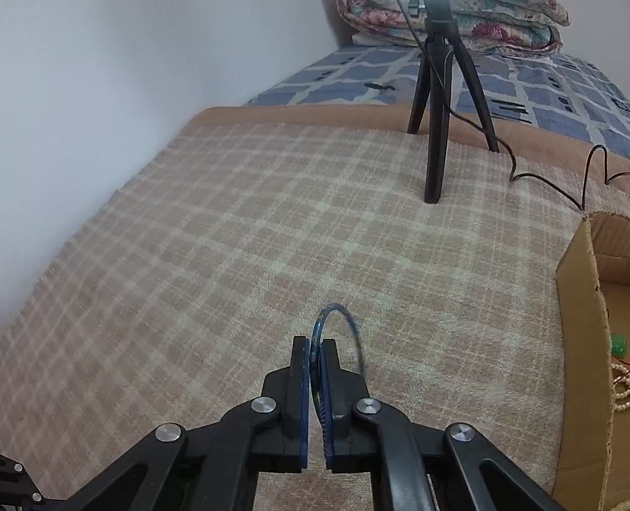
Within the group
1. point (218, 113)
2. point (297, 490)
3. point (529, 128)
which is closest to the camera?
point (297, 490)

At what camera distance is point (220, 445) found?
6.0cm

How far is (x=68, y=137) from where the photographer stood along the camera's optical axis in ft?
1.124

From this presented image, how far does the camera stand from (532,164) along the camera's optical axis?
0.890 feet

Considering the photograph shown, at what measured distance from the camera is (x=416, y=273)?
0.219m

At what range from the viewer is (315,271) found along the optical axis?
0.791ft

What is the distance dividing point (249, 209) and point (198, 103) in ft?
1.304

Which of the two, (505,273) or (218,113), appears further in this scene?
(218,113)

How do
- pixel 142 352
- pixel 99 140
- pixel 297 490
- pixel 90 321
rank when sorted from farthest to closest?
pixel 99 140 → pixel 90 321 → pixel 142 352 → pixel 297 490

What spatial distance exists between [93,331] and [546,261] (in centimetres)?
42.8

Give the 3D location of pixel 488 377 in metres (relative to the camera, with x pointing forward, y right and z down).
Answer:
(0.155, 0.107, 0.074)

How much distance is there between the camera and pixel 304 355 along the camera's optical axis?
0.342 ft

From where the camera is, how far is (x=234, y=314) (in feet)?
0.754

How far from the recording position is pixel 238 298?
23.9 centimetres

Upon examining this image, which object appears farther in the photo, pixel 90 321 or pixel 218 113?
pixel 218 113

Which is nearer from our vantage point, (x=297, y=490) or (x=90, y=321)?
(x=297, y=490)

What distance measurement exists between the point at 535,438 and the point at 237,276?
0.254 m

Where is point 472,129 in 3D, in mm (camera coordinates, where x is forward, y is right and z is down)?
(337, 207, -167)

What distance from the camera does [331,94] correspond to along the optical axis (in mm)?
542

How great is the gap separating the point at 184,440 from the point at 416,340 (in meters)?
0.159

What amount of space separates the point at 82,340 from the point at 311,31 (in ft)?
3.211

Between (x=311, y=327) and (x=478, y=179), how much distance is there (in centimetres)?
22.3

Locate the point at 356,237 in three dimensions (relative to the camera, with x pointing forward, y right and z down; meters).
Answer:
(0.256, 0.035, -0.015)
